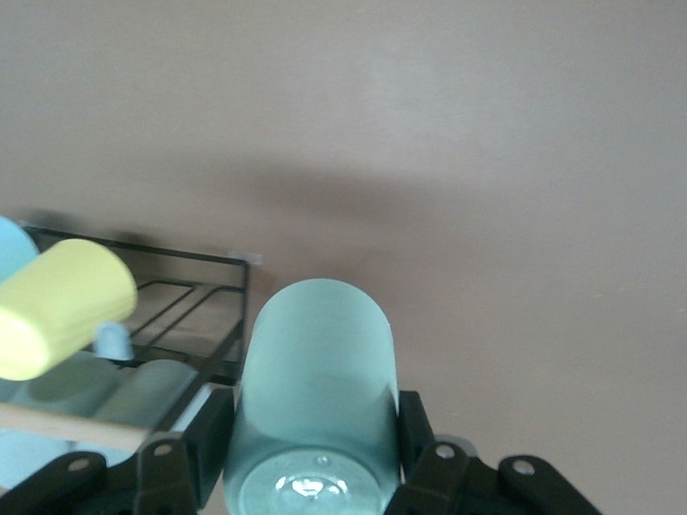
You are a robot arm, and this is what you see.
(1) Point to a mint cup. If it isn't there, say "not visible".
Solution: (311, 402)
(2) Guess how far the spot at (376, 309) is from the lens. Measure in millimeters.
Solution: 195 mm.
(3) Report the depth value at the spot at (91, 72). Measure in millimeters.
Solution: 357 mm.
